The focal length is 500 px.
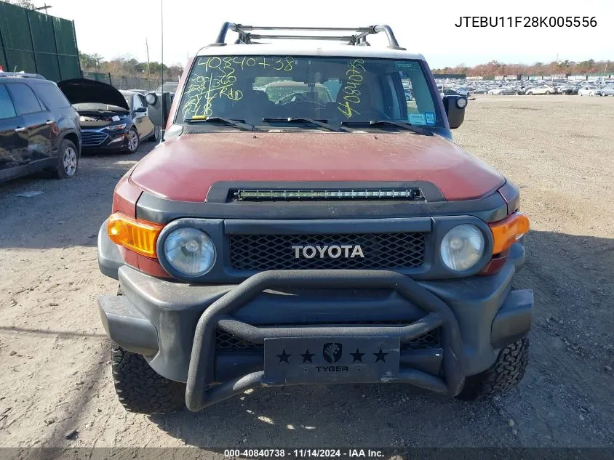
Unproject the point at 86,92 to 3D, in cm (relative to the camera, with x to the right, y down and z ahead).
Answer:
(-496, -310, 1118)

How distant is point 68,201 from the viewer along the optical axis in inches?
297

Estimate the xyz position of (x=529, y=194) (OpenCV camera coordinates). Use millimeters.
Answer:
(3559, -569, 7919)

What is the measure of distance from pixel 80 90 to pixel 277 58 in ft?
30.4

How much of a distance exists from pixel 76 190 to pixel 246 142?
634cm

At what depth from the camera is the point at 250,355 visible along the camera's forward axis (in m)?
2.16

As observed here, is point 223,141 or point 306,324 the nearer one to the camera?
point 306,324

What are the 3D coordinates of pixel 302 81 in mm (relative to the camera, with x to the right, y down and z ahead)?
(-29, -1060, 3527)

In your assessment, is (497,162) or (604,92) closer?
(497,162)

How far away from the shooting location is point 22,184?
27.8ft

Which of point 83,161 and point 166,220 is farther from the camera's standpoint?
point 83,161

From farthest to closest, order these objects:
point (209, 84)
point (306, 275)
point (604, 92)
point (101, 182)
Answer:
point (604, 92), point (101, 182), point (209, 84), point (306, 275)

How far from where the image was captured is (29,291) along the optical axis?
4.44 m

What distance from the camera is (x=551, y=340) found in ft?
12.1

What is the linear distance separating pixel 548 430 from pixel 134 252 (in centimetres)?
240

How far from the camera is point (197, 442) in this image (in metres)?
2.65

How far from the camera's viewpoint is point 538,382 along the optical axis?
3.19m

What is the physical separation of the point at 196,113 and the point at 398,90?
1.48m

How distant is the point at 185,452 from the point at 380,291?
137cm

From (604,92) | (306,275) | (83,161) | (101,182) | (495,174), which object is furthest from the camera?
(604,92)

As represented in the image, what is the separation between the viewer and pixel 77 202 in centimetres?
750

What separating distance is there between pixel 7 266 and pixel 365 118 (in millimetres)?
3966

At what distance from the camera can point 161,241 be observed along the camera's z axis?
6.92 ft
